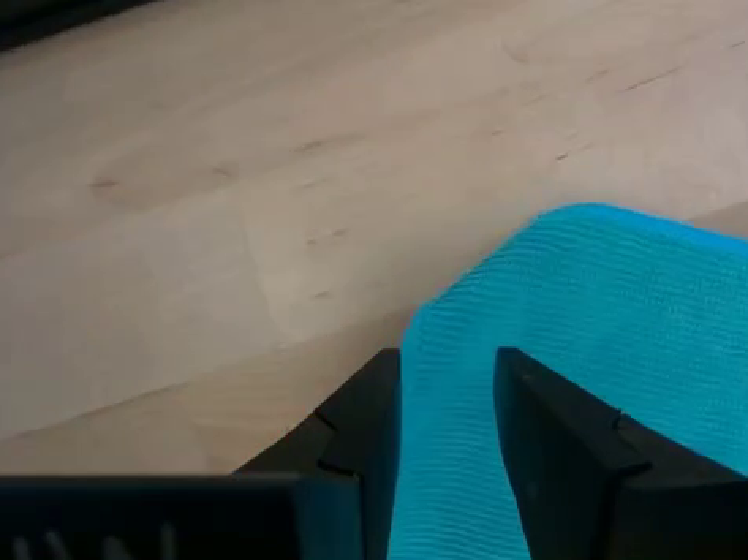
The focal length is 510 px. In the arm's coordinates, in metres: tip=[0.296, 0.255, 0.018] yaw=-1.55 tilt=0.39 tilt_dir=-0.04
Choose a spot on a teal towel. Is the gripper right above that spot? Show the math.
Teal towel: at (726, 332)
Spot straight below the gripper: (434, 368)
Gap right in the picture ~ 0.075 m
Gap up in the picture ~ 0.008 m
Picture right, in the arm's axes = (cos(yaw), sin(yaw)) = (cos(-1.55), sin(-1.55)) = (0.021, -1.000)
Picture up, in the arm's axes = (-sin(yaw), cos(yaw)) = (1.000, 0.021)
Move = gap right * picture right + gap up * picture up = 0.075 * (0.021, -1.000) + 0.008 * (1.000, 0.021) = (0.010, -0.075) m
New position = tip + move = (0.296, 0.255) + (0.010, -0.075) = (0.306, 0.180) m
Distance to move = sqrt(0.010**2 + (-0.075)**2) = 0.076 m
Lined up (within 0.02 m)? 0.076 >= 0.02, so no
